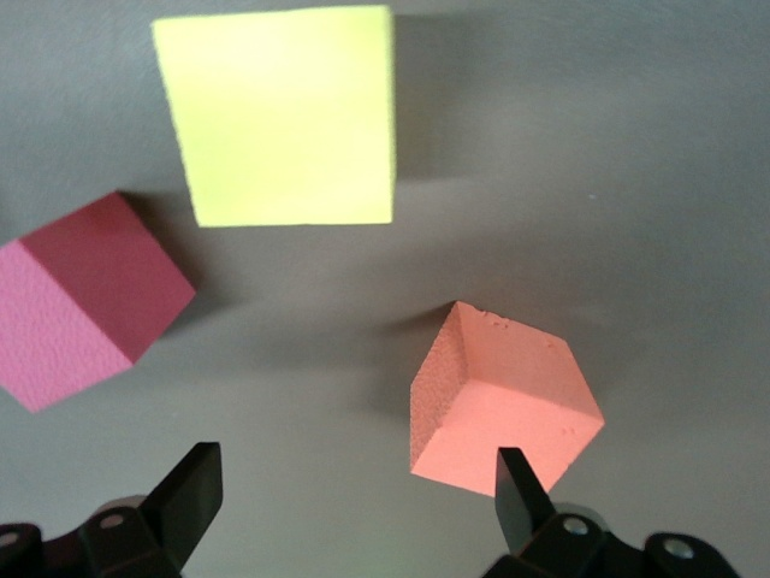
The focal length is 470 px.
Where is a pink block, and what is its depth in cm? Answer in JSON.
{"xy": [498, 382], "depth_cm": 18.2}
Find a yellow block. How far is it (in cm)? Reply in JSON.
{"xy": [279, 95], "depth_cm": 13.1}
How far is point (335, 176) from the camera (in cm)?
14.1
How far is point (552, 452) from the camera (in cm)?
19.5
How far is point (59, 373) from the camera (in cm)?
18.6
